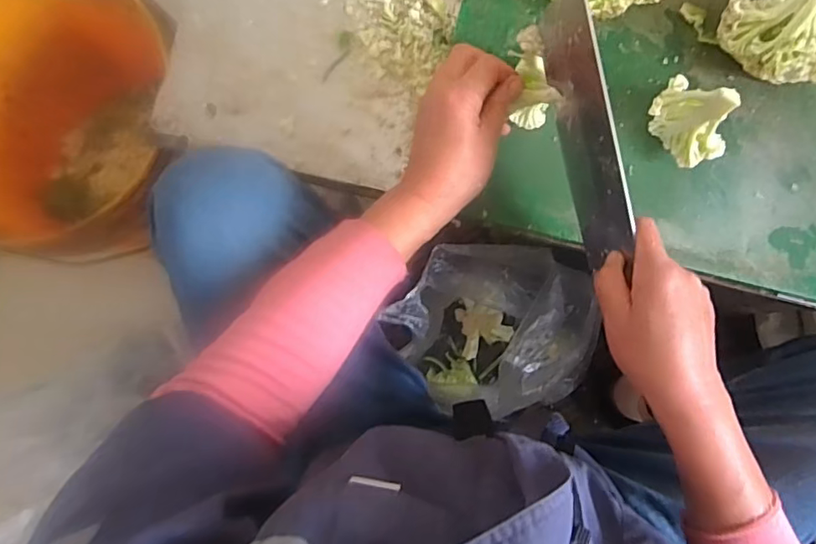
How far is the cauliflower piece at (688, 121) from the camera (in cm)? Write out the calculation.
Edge pixels: (715, 88), (689, 168)
Physical size ~ 7.1 cm
Apparent size = sqrt((715 - 689)**2 + (168 - 88)**2) = 84 px
Focal length ~ 550 px
Distance = focal length * physical size / apparent size = 550 * 7.1 / 84 = 46.5 cm
